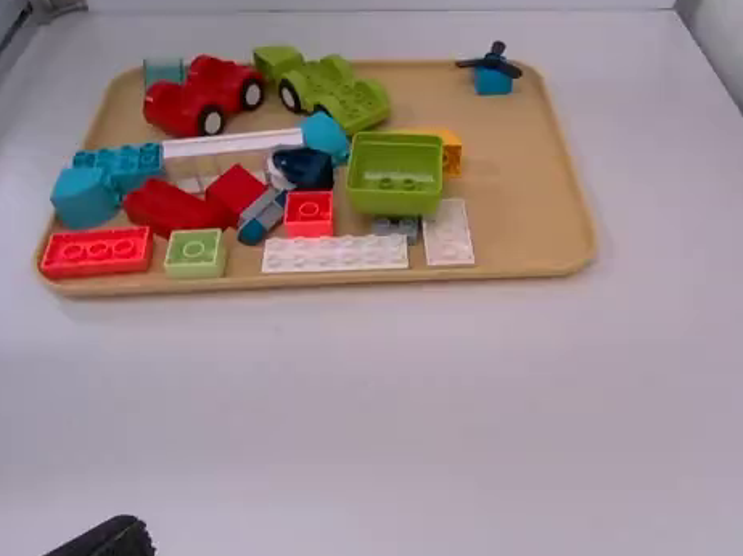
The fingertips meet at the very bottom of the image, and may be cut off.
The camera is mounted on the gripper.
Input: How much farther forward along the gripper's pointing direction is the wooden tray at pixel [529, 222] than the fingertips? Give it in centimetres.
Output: Approx. 38.0 centimetres.
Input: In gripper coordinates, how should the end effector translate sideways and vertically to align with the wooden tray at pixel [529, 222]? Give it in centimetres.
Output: It's 5.6 centimetres to the right and 6.8 centimetres down in the gripper's frame.
